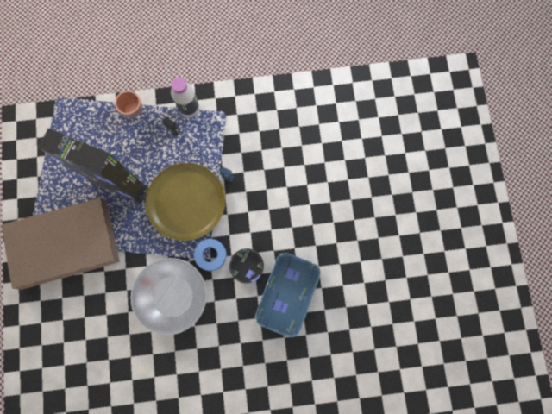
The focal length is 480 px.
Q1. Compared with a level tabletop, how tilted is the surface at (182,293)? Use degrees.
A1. 0 degrees

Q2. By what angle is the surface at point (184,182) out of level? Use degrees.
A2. 0 degrees

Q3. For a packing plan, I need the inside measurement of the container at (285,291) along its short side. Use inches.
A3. 4 inches

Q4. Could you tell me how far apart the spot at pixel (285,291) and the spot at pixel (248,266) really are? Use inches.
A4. 4 inches

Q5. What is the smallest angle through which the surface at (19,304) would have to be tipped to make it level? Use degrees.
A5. 0 degrees

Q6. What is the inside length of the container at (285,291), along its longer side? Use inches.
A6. 6 inches

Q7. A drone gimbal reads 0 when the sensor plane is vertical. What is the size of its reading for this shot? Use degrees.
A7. 78 degrees

